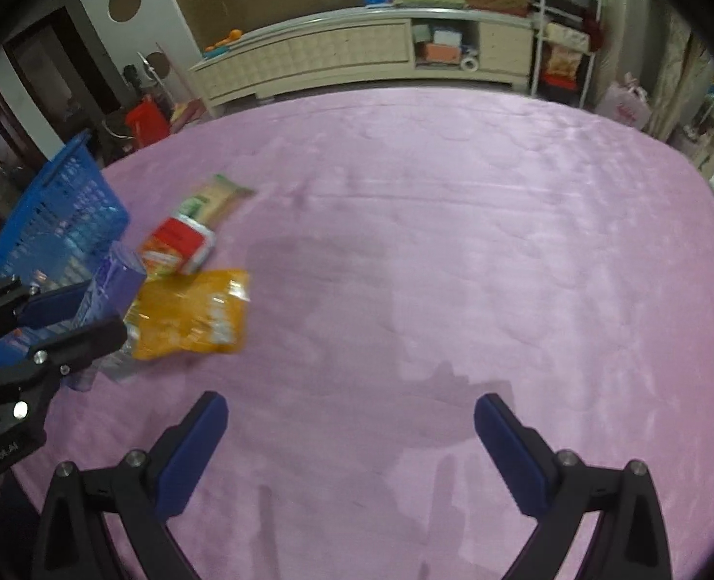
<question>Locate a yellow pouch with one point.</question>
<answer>column 193, row 313</answer>
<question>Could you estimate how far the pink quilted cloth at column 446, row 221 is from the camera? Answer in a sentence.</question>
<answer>It's about 194 millimeters away.</answer>
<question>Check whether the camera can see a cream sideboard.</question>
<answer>Yep</answer>
